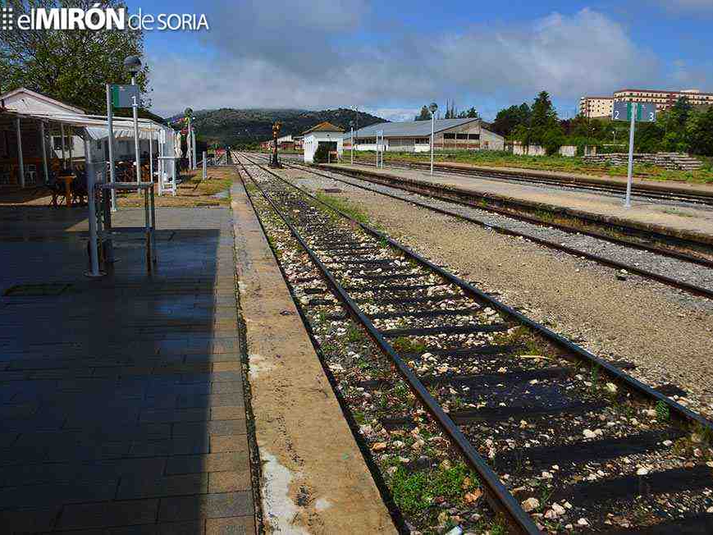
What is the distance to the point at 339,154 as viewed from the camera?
219 ft

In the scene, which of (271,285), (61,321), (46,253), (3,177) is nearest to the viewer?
(61,321)

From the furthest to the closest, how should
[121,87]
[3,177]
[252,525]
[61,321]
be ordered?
[3,177] → [121,87] → [61,321] → [252,525]

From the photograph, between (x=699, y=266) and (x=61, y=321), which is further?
(x=699, y=266)

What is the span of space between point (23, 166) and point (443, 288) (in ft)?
73.8

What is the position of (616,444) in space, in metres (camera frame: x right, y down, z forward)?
(1.59, 1.08, 4.15)

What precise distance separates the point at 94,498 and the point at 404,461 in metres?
1.68

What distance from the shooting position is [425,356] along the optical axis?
5.83 m

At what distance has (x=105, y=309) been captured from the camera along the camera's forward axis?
683cm

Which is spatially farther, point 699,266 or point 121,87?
point 121,87

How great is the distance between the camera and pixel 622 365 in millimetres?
5552

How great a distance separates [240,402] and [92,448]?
3.29ft

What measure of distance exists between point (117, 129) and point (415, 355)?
66.9 ft

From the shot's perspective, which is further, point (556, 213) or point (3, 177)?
point (3, 177)

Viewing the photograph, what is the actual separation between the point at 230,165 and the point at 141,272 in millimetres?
52446

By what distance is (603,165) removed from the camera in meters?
44.0

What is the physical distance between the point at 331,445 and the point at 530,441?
125 centimetres

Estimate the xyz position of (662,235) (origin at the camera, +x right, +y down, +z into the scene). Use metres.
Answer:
(5.77, -0.60, 12.81)

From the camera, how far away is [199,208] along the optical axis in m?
18.1

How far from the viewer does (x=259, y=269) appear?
31.6ft

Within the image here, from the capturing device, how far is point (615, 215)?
15.3m

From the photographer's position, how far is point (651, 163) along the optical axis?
1687 inches

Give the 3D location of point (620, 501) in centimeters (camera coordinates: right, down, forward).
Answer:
(137, 121, 352)
